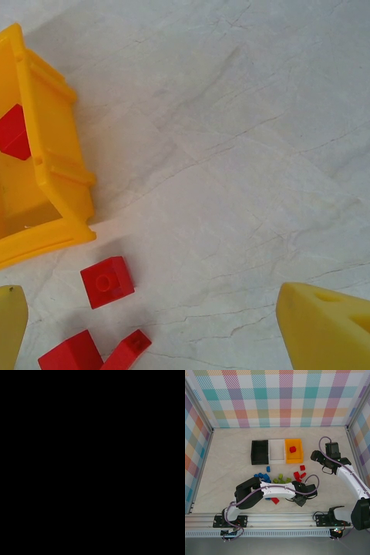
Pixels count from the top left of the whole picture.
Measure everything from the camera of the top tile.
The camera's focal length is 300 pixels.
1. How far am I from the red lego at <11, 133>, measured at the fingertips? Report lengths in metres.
0.243 metres
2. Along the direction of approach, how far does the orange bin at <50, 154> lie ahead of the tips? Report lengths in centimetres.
13.9 centimetres
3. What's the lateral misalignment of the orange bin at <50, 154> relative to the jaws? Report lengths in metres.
0.072 metres left
